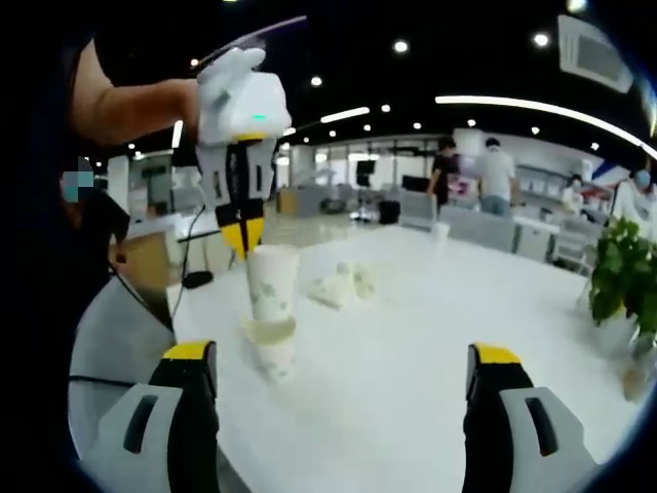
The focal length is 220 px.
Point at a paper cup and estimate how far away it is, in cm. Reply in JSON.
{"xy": [272, 266], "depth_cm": 23.1}
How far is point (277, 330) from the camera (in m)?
0.255
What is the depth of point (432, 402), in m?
0.230
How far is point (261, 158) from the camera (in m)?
0.199
